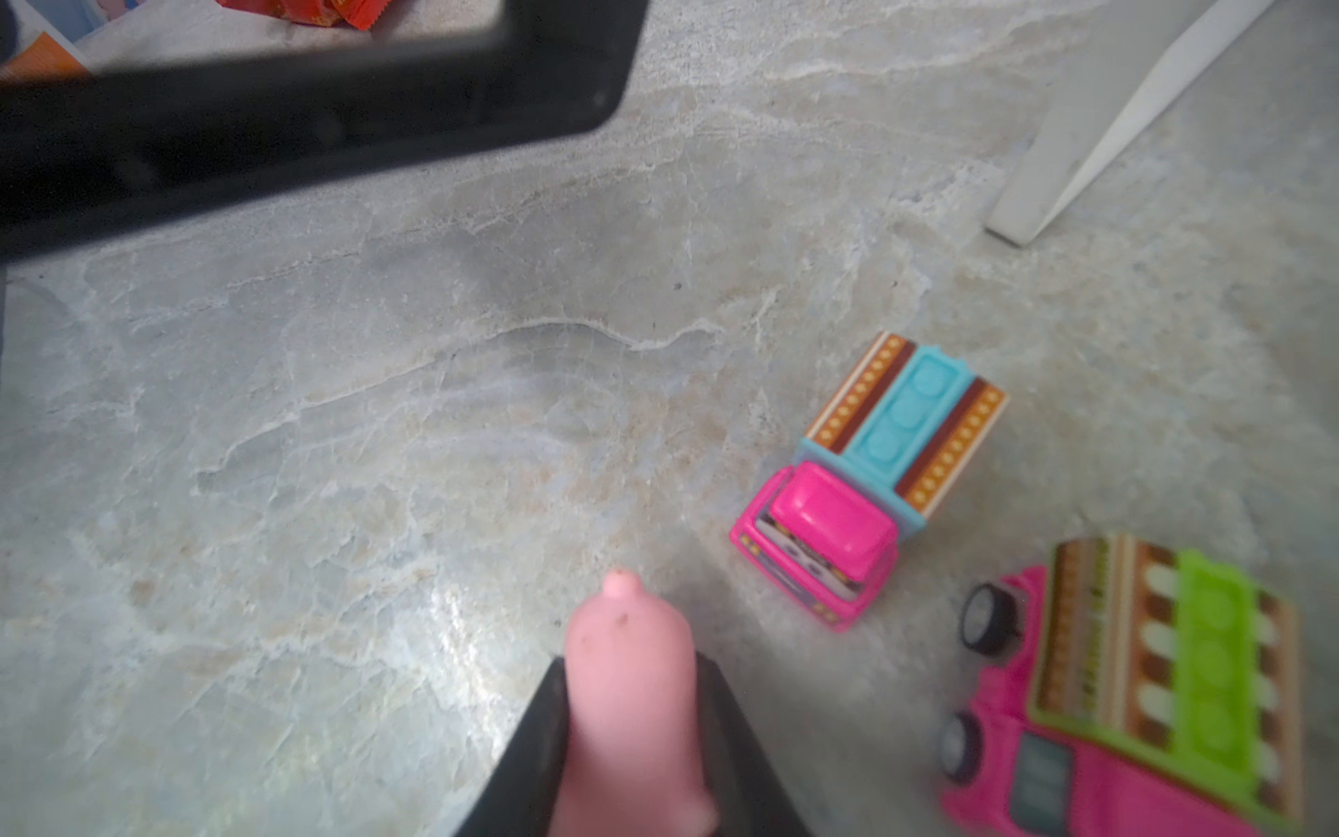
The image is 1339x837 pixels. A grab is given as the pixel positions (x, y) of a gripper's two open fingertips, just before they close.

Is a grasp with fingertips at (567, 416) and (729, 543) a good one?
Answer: No

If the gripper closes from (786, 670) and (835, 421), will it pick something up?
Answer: No

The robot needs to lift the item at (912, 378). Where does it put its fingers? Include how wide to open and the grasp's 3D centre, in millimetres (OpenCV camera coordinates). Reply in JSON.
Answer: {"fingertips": [[754, 425], [957, 586]], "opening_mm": 52, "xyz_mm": [48, 18, 106]}

